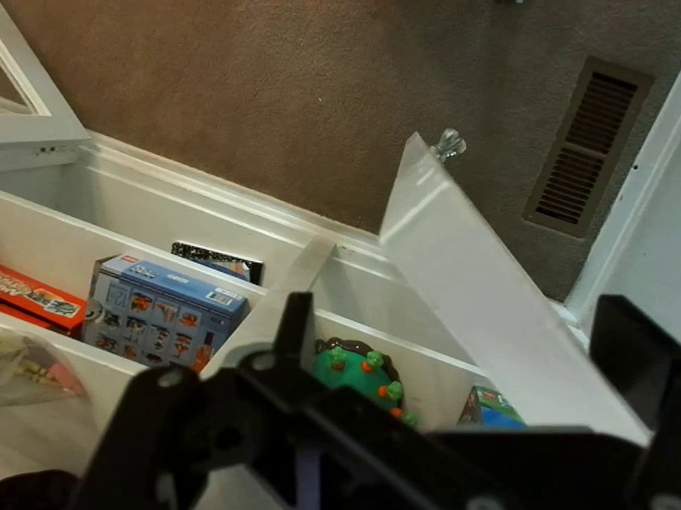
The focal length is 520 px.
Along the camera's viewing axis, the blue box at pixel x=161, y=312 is 717 millimeters out.
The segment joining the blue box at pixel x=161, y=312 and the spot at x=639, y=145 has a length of 955 millimeters.
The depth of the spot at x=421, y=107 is 1061 millimeters.
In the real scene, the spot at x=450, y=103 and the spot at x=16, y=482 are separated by 929 millimeters, point to point.
